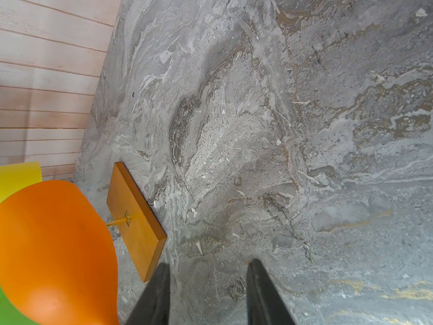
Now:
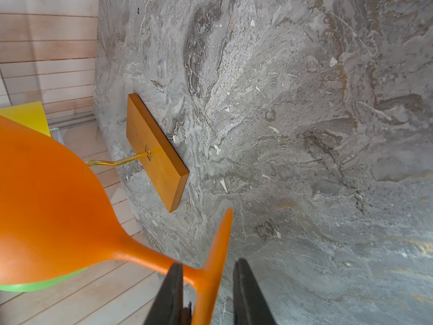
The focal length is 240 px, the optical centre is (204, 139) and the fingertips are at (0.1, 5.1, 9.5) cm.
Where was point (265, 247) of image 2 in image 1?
[237, 309]
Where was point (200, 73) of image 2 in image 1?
[182, 146]
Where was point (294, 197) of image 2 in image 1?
[259, 253]
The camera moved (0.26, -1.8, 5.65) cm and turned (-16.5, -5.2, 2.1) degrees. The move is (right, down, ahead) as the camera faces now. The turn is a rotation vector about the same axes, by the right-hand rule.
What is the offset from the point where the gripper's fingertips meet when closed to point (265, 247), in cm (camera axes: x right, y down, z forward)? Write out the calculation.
In image 1: (237, 309)
Lens distortion: small, but non-square pixels can throw off triangulation
Depth ≈ 30.6 cm
Right of the camera ≈ 7.8 cm
Down from the camera ≈ 12.9 cm
From the fingertips = (right, down, depth) - fingertips = (7.8, 12.9, 30.6) - (0.1, 5.1, 9.5) = (7.7, 7.8, 21.1) cm
Between the fingers? no
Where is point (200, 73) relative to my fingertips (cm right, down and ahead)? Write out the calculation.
In image 1: (182, 146)
Lens distortion: small
With the camera's turn undone = (182, 146) rotated by (16.5, 5.2, -2.1) degrees = (203, 76)
Disparity in x = 203 - 200 = 3 px, too small to triangulate
Depth ≈ 32.3 cm
Right of the camera ≈ -0.6 cm
Down from the camera ≈ -8.4 cm
From the fingertips = (right, down, depth) - fingertips = (-0.6, -8.4, 32.3) - (0.1, 5.1, 9.5) = (-0.7, -13.5, 22.8) cm
Between the fingers? no
